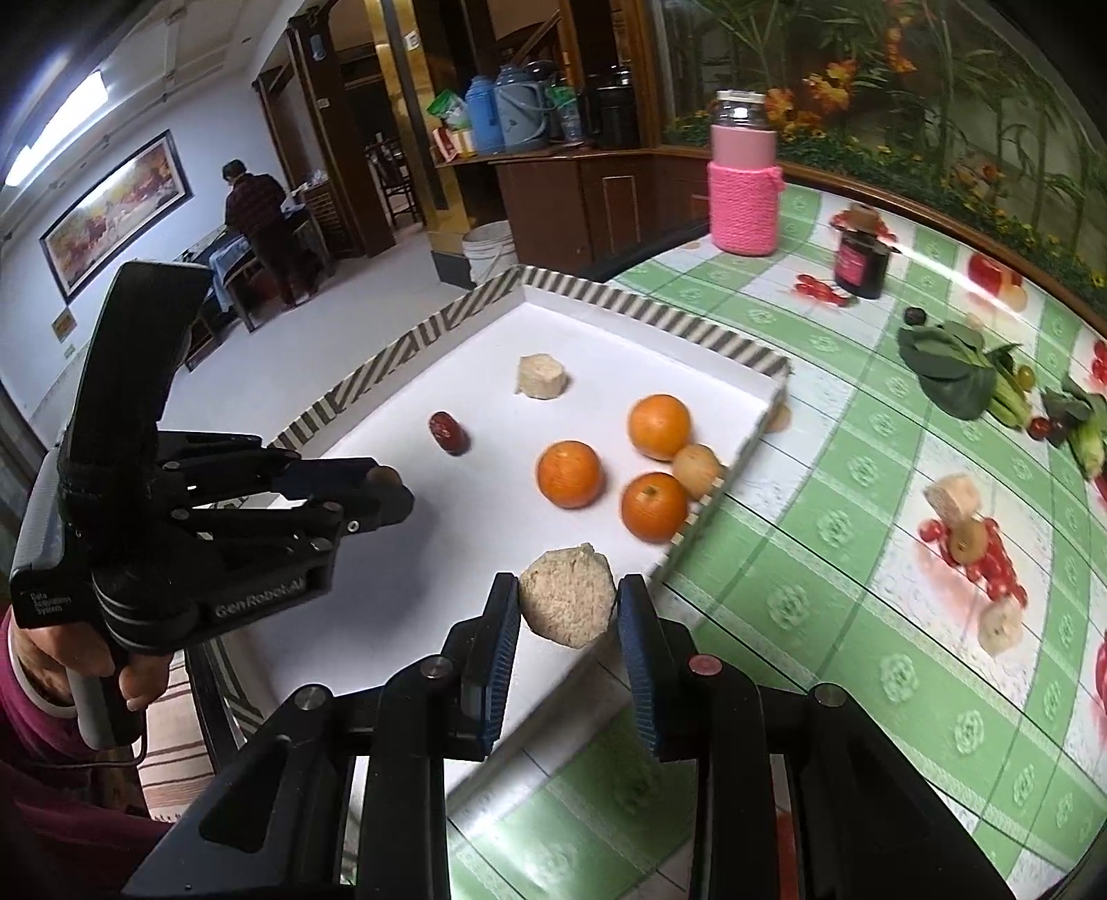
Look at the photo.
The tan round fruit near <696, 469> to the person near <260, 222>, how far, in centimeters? 356.5 cm
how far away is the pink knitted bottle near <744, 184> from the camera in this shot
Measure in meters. 0.319 m
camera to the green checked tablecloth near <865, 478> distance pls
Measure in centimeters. 19.8 cm
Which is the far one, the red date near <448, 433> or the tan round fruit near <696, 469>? The red date
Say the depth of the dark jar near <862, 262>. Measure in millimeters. 293 mm
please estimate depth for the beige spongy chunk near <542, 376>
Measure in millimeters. 251 mm
